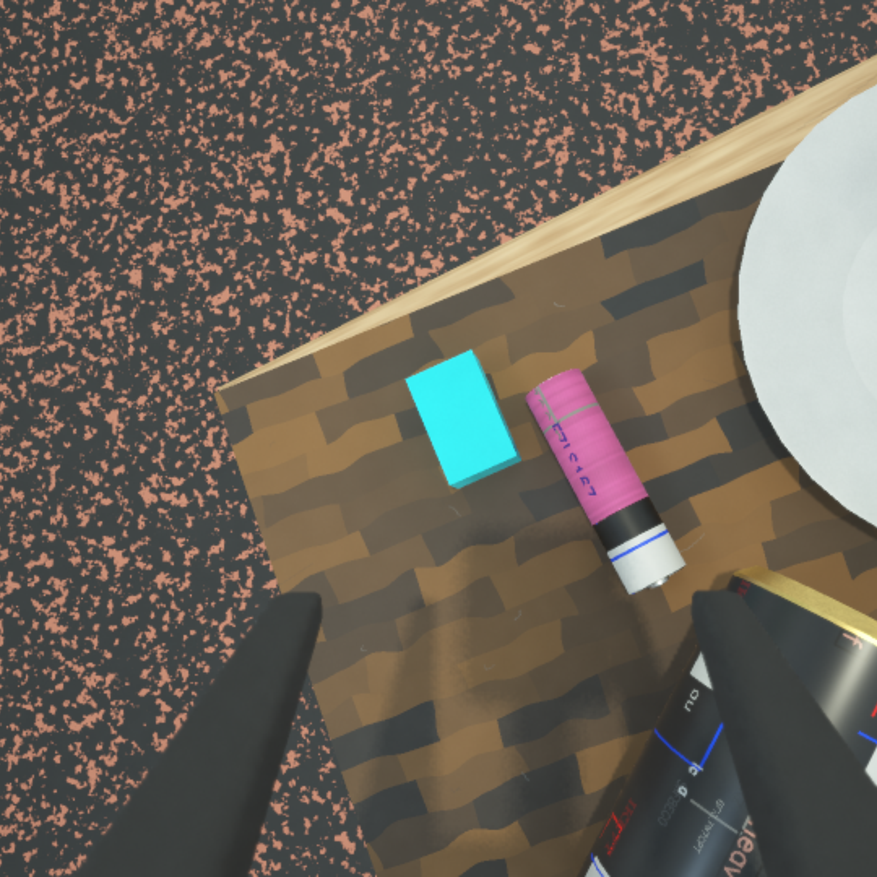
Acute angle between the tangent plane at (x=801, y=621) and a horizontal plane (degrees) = 34
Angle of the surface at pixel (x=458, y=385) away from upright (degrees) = 90
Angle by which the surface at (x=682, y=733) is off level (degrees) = 60
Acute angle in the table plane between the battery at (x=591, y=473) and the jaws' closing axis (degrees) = 63
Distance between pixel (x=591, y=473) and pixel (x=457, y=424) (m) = 0.04
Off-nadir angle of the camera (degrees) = 13
